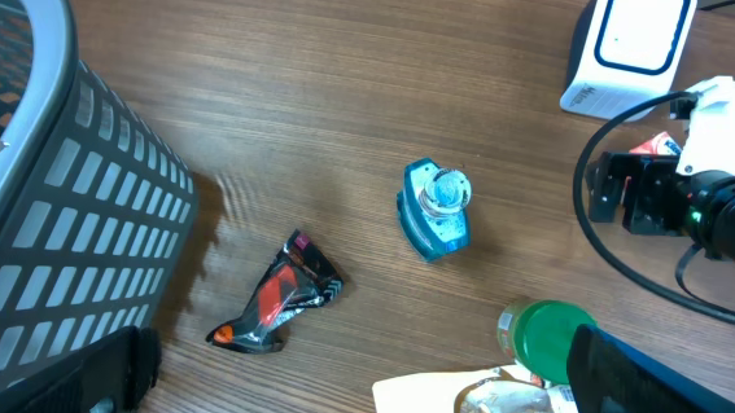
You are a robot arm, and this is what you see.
[INFO] the spot at <27, 122> distance from lens: 0.181 m
[INFO] range to the spot at <495, 323>: 0.430 m
[INFO] sensor-to-spot at <541, 153> distance: 0.462 m
[INFO] the spot at <243, 345> depth estimate: 0.402 m
[INFO] lens-to-spot at <318, 156> distance: 0.470 m
